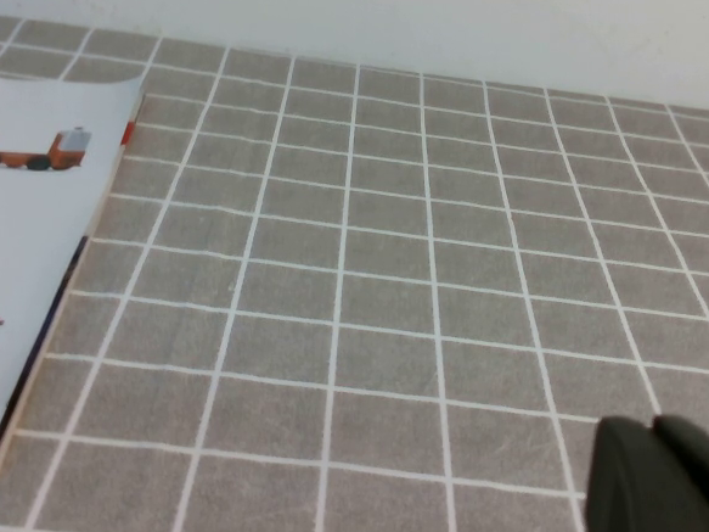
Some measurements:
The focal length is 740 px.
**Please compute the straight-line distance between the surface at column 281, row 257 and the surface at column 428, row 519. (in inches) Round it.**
6in.

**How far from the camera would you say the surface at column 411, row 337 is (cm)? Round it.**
34cm.

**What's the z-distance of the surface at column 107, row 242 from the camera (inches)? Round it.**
14in.

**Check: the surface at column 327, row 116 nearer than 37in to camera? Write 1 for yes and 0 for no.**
1

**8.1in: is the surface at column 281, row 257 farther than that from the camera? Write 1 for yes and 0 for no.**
1

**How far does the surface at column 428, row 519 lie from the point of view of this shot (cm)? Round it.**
27cm.

